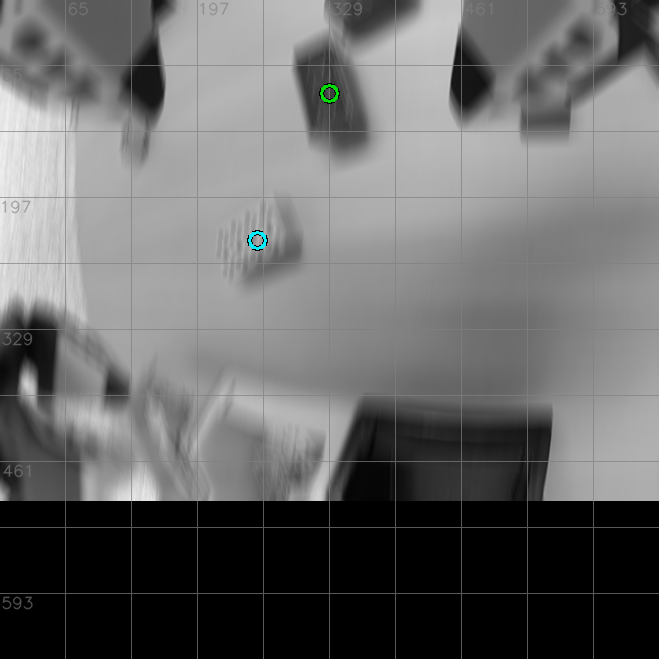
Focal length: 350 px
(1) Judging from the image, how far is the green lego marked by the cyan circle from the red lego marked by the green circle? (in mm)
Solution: 111 mm
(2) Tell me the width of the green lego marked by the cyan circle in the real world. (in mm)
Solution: 31 mm
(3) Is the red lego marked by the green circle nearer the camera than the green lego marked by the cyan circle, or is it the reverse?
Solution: the red lego
